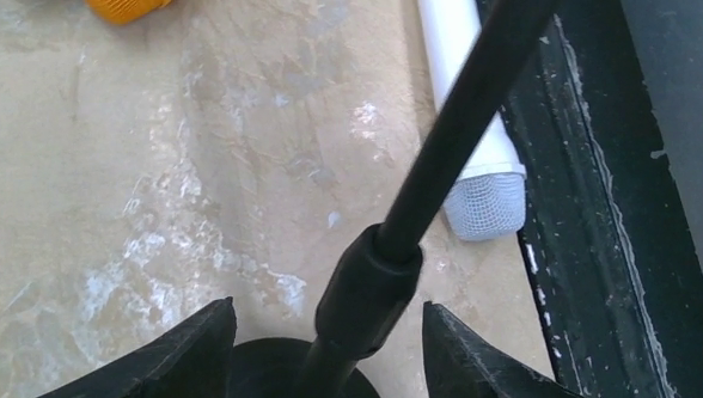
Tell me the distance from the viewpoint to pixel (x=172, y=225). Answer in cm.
~28.1 cm

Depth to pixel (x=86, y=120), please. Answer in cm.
~28.6 cm

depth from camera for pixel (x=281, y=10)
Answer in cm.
~31.8 cm

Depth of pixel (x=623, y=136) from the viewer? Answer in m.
~0.329 m

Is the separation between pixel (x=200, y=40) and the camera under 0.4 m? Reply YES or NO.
YES

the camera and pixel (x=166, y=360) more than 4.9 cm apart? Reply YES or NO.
YES

